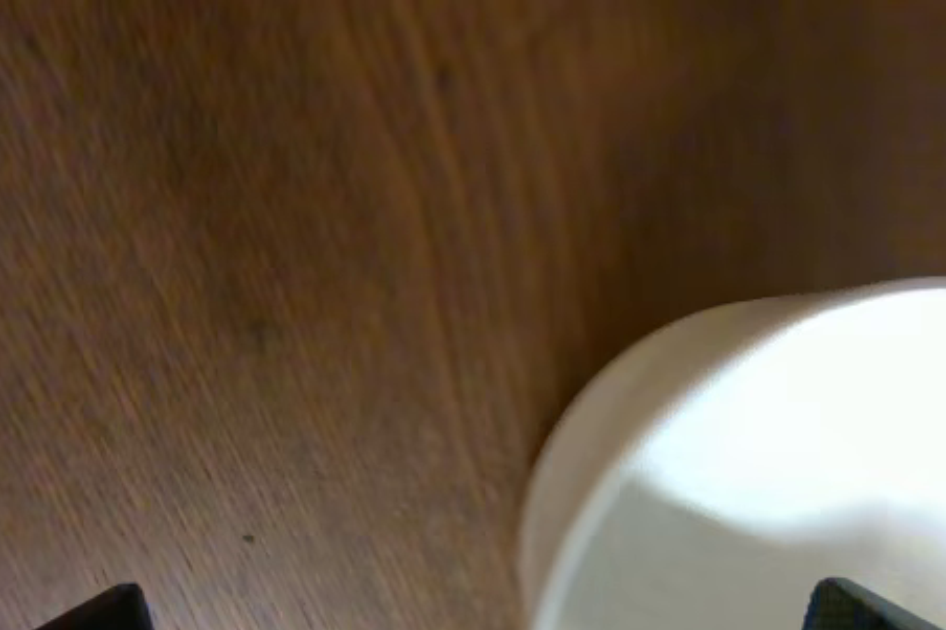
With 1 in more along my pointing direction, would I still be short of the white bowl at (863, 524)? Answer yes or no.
Yes.
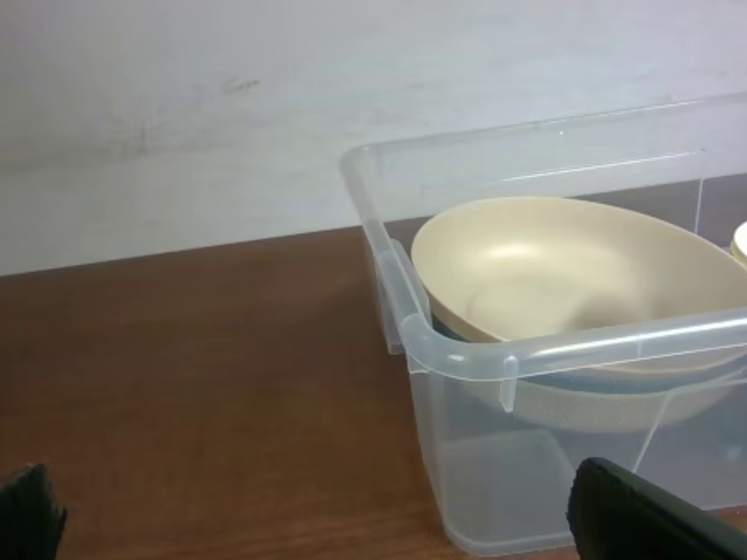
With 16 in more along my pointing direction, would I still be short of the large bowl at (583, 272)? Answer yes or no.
No.
